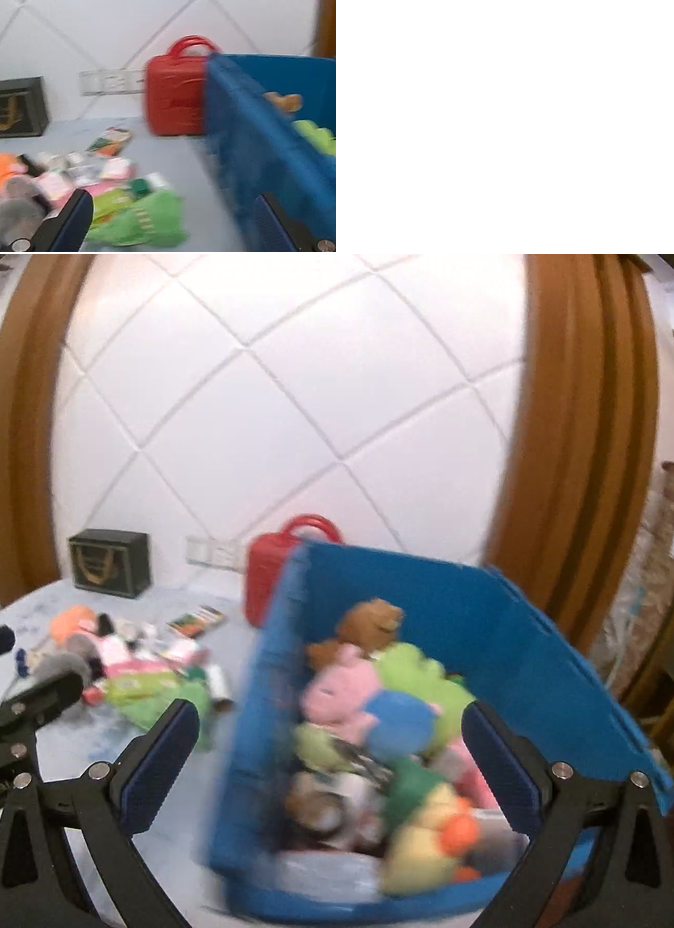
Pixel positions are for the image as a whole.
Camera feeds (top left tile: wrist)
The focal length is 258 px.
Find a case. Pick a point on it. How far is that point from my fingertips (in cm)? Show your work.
Where the fingertips would meet: pixel (171, 192), depth: about 13.1 cm
Case: pixel (174, 98), depth: about 72.3 cm
Ahead = object depth - fingertip depth = 72.3 - 13.1 = 59.2 cm
Right of the fingertips: about 1.0 cm
Down from the fingertips: about -11.1 cm
Total distance = sqrt(ahead^2 + right^2 + down^2) = sqrt(59.2^2 + 1.0^2 + (-11.1)^2) = 60.2 cm
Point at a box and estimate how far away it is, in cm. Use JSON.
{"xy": [9, 108], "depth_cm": 71.6}
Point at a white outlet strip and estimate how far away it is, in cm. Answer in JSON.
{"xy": [110, 83], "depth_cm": 84.2}
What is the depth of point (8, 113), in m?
0.723
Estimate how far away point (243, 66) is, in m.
0.589
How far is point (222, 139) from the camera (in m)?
0.495
